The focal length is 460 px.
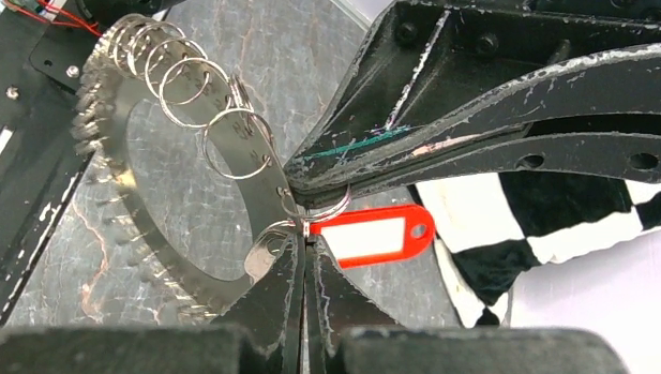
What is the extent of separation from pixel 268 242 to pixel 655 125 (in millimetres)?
124

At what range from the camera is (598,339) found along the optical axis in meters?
0.035

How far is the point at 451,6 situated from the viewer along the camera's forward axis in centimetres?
15.7

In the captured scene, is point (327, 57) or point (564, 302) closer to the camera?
point (327, 57)

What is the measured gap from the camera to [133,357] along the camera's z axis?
32 mm

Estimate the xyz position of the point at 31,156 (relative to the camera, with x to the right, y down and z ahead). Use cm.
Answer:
(-25.2, -2.5, 37.7)

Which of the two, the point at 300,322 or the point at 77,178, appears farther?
the point at 77,178

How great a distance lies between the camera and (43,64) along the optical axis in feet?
1.281

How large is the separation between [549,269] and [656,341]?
19.2 centimetres

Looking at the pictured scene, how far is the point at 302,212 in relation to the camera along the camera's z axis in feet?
0.496

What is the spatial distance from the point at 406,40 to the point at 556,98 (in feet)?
0.192

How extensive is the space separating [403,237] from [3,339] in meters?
0.138

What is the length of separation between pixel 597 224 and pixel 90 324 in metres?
0.593

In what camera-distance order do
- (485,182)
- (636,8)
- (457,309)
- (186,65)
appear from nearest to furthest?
(636,8) → (186,65) → (485,182) → (457,309)

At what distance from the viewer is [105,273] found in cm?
39.8

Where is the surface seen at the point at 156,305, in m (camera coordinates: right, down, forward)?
(-0.162, 0.111, 0.422)

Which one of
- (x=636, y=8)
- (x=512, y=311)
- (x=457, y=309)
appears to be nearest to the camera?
(x=636, y=8)

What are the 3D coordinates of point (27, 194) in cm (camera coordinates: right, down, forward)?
(-25.1, 0.6, 37.0)

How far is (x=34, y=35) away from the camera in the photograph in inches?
15.54

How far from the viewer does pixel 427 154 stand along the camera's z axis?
0.484 ft

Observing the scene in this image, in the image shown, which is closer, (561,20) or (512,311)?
(561,20)

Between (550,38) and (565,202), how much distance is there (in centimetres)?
50.6

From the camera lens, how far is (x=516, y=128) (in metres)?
0.146
